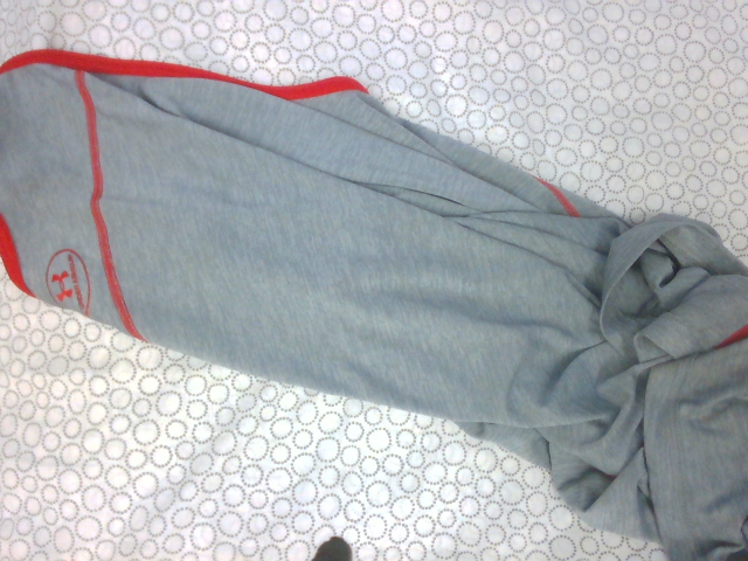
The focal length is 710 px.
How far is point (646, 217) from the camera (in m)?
0.531
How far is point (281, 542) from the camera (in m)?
0.507
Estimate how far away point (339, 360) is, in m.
0.493
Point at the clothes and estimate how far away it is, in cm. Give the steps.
Location: (352, 282)
Edge pixels: (340, 394), (446, 138)
Size in the image = sqrt((446 - 340)**2 + (394 - 138)**2) = 277 px
Real size ~ 19.9 cm
Depth = focal length * real size / size in the image = 710 * 19.9 / 277 = 51.0 cm
